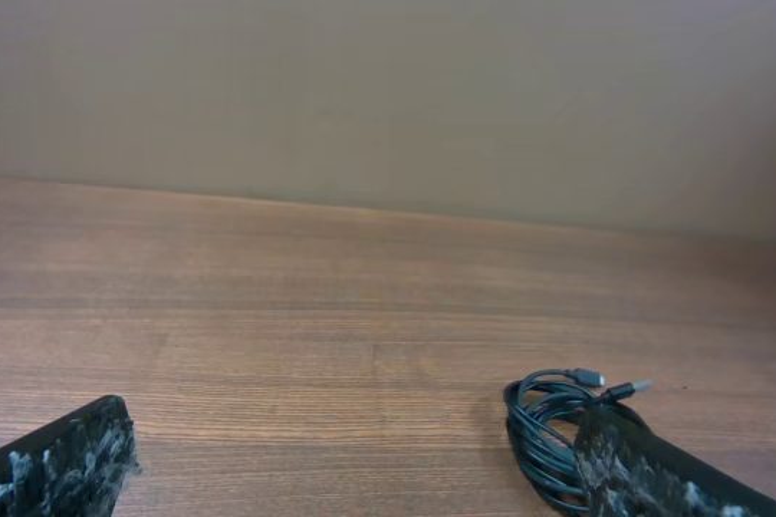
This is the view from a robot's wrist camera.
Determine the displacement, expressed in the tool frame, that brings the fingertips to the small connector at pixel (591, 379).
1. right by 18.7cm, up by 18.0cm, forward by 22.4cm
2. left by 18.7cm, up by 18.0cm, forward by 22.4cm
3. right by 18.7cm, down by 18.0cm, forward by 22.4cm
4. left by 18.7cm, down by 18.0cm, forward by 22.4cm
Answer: 3. right by 18.7cm, down by 18.0cm, forward by 22.4cm
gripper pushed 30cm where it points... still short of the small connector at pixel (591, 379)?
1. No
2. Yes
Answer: 1. No
